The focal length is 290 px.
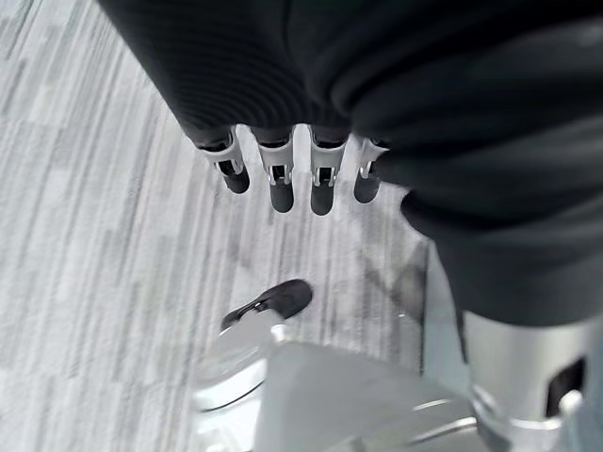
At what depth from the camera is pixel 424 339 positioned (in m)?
0.589

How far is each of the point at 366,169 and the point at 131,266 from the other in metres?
0.557

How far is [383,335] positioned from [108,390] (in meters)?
0.515

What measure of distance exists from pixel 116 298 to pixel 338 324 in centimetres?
42.3

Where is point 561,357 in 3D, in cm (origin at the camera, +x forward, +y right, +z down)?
(7.5, 6.5, 3.0)

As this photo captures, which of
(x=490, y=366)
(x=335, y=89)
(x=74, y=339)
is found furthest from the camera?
(x=74, y=339)

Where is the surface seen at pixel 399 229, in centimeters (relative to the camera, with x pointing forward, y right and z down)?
(62.3, 19.2, -2.8)

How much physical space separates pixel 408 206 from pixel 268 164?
0.346ft

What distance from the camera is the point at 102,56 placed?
2.023ft

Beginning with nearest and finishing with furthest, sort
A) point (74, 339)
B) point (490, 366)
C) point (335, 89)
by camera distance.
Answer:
1. point (335, 89)
2. point (490, 366)
3. point (74, 339)

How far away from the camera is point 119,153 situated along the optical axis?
589mm

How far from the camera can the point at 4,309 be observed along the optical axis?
1.707 feet

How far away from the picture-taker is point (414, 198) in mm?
81

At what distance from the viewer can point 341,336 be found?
58.2cm

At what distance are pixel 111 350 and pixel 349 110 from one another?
639 millimetres

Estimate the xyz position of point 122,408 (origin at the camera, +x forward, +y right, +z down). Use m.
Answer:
(0.527, -0.333, 0.297)

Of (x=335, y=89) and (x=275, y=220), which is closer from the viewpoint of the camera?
(x=335, y=89)

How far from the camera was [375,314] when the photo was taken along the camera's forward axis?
1.933 ft

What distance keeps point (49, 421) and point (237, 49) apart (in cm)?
71.6

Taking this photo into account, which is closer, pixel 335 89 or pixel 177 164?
pixel 335 89

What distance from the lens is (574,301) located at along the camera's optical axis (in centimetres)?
6.7

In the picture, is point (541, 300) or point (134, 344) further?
point (134, 344)

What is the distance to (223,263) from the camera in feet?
1.924
